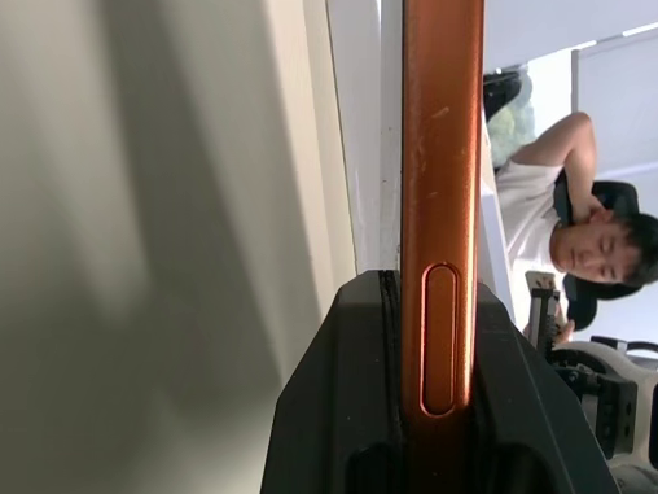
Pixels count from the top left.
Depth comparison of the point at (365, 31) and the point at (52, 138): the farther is the point at (365, 31).
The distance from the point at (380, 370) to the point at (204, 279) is 68 mm.
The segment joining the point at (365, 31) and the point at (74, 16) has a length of 161 mm.
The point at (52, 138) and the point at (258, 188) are 68 mm apart.
